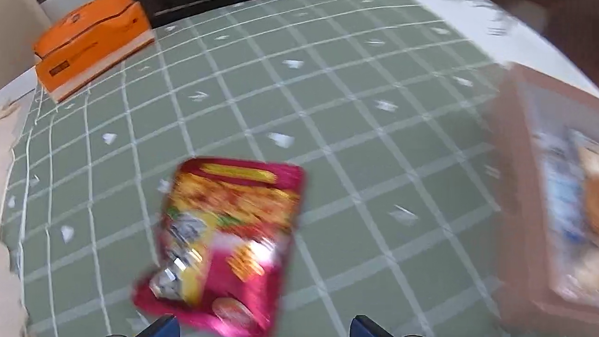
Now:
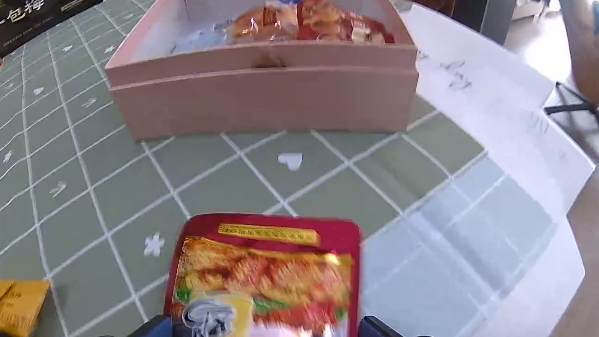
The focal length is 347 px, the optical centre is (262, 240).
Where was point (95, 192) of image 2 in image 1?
out of view
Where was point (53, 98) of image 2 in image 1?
[328, 171]
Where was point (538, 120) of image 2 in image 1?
out of view
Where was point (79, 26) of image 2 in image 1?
[292, 25]
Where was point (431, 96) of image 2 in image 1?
out of view
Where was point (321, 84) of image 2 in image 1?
out of view
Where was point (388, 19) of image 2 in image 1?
out of view
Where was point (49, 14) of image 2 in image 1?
out of view
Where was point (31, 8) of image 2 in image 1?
out of view
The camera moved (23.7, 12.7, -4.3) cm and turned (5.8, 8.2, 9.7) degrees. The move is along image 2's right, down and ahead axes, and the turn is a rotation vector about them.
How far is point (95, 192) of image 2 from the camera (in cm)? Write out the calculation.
Same point in image 1: out of view, so can't triangulate
Estimated depth ≈ 22.6 cm
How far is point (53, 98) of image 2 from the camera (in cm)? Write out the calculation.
Same point in image 1: (328, 171)
Lens distortion: too large to triangulate
Estimated depth ≈ 30.9 cm
